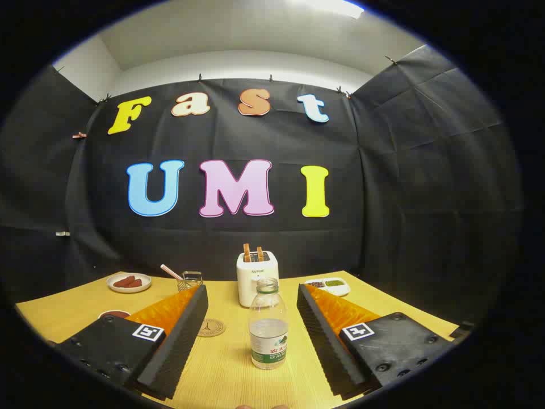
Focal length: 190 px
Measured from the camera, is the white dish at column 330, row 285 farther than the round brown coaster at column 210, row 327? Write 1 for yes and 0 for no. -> 1
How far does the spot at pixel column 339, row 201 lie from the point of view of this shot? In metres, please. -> 0.955 metres
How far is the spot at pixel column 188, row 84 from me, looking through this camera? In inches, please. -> 34.9 inches
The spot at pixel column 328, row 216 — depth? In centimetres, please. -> 93.0 centimetres
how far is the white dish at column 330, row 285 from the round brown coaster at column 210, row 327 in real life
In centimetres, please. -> 42.1 centimetres
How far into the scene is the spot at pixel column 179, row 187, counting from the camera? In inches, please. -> 31.6 inches
